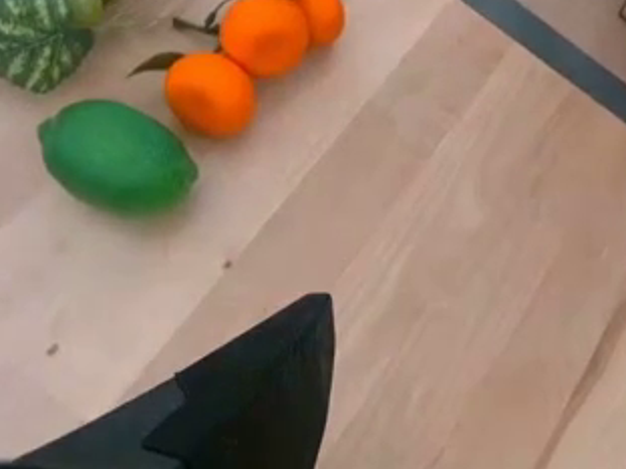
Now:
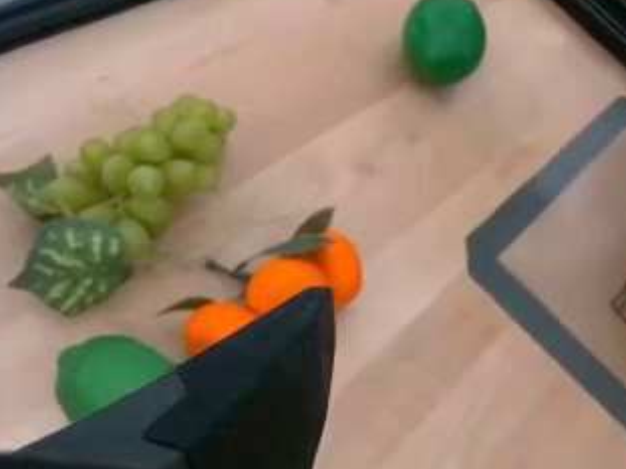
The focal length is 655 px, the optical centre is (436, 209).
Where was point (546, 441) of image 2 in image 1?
[563, 157]
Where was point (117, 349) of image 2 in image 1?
[96, 114]
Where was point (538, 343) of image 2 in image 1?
[545, 61]
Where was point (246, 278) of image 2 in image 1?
[218, 28]
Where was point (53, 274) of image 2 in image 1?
[6, 48]
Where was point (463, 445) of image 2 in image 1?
[479, 170]
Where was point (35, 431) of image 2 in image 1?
[40, 210]
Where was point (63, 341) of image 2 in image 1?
[38, 117]
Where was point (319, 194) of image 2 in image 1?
out of view
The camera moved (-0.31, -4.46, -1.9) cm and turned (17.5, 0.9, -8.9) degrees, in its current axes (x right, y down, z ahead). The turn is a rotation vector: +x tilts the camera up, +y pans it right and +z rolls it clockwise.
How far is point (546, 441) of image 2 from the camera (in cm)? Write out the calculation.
Same point in image 1: (563, 157)
Lens distortion: small
Corrected for the turn = (563, 157) rotated by (-17.5, -0.9, 8.9) degrees = (546, 379)
Shift in y = 379 − 441 = -62 px
Pixels from centre = 379 − 209 = 170 px
Depth = (focal length × move down − pixels from centre × move ahead) / shift = (655 × (-4.46) − 170 × (-1.9)) / (-62) = (-2921.3 − (-323)) / (-62) = -2598.3 / (-62) = 41.9 cm
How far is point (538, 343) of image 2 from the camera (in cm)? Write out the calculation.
Same point in image 1: (545, 61)
Lens distortion: small
Corrected for the turn = (545, 61) rotated by (-17.5, -0.9, 8.9) degrees = (538, 280)
Shift in y = 280 − 343 = -63 px
Pixels from centre = 280 − 209 = 71 px
Depth = (focal length × move down − pixels from centre × move ahead) / shift = (655 × (-4.46) − 71 × (-1.9)) / (-63) = (-2921.3 − (-134.9)) / (-63) = -2786.4 / (-63) = 44.2 cm
